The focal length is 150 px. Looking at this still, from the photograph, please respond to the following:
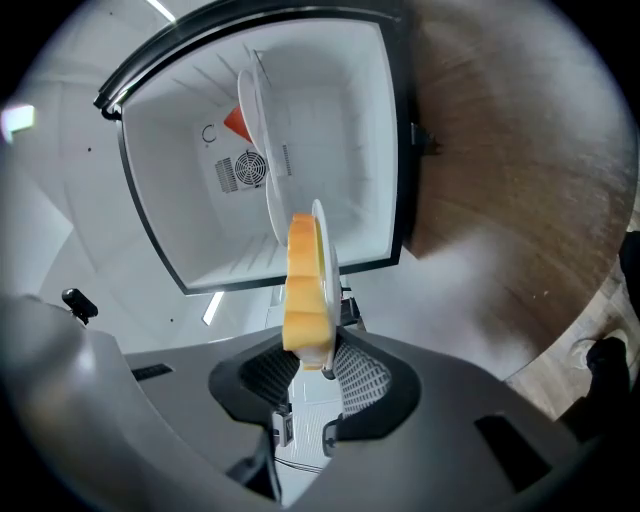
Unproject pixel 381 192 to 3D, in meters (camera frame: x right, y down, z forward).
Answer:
(0.111, -0.117, 0.253)

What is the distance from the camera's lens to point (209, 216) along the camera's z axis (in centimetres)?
34.8

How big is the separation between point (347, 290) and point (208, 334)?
3085 mm

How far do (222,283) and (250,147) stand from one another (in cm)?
33.9

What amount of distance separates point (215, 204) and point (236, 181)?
0.093 metres

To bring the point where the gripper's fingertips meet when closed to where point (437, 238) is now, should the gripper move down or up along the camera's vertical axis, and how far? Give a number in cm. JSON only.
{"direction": "up", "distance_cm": 8.0}

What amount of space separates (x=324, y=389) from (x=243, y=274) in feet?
9.090

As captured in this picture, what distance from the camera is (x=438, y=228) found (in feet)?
0.627

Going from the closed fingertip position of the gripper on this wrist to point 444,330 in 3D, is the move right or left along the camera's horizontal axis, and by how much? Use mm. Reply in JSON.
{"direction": "right", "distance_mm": 216}

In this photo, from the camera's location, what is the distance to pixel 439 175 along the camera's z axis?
161mm

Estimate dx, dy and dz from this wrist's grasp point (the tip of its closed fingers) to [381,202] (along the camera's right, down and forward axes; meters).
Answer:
(0.119, -0.153, 0.154)

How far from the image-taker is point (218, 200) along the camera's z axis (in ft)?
1.212

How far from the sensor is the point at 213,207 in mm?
368

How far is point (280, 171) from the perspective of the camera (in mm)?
360

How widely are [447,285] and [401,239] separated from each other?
11.2 centimetres

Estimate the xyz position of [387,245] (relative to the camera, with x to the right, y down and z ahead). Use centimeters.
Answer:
(12.4, -2.0, 26.6)

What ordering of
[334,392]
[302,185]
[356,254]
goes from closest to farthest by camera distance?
[356,254], [302,185], [334,392]

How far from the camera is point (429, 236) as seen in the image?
0.704 feet

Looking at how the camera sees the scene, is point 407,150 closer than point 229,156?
Yes

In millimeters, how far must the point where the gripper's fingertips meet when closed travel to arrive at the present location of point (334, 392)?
2828

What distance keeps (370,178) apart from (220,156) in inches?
15.15

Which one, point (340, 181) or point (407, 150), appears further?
point (340, 181)

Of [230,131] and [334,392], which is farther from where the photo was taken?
[334,392]

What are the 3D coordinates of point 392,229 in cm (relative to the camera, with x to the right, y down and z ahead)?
(12.6, -4.7, 24.8)

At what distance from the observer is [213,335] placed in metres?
2.712

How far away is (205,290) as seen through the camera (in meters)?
0.271

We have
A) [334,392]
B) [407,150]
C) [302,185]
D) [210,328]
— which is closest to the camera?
[407,150]
